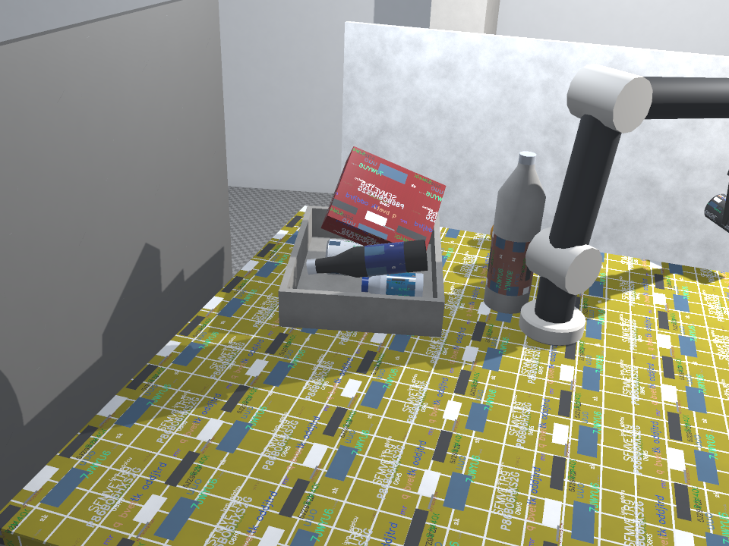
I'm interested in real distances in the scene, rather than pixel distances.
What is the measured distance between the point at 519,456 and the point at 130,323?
2.962ft

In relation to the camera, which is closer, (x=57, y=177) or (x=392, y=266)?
(x=57, y=177)

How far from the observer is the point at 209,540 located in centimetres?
92.2

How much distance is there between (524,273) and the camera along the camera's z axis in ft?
4.60

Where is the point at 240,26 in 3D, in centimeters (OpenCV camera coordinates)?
(-62.7, -124.3, 372.3)

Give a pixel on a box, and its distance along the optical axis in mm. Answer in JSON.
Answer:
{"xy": [382, 202], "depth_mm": 1475}

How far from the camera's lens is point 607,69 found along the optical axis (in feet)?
3.91

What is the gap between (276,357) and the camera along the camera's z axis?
4.193 feet

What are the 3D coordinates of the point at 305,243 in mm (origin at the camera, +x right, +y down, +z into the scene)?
(-127, -63, 1590)

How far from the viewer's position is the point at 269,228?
366.1 centimetres

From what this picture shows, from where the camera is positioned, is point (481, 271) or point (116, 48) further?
point (481, 271)

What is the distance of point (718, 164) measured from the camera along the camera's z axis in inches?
72.88

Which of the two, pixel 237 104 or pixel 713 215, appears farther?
pixel 237 104

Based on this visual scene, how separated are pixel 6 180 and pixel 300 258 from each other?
0.57m

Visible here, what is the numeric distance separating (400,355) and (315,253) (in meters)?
0.42

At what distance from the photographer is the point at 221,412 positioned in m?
1.14

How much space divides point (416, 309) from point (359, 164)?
1.125ft

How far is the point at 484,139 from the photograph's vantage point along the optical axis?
2.00m
